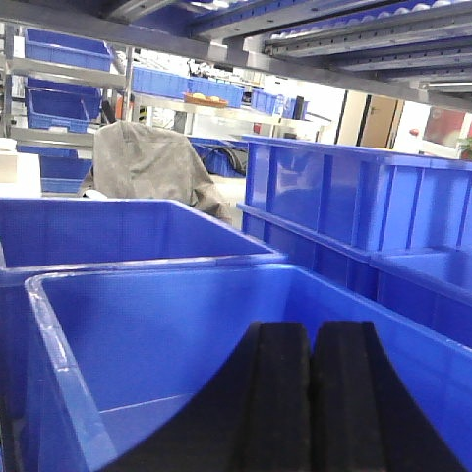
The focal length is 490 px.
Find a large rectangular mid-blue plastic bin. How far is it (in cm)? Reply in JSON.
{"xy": [370, 199], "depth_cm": 76.8}
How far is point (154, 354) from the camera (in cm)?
58.4
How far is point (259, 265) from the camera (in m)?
0.644
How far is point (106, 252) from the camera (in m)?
0.932
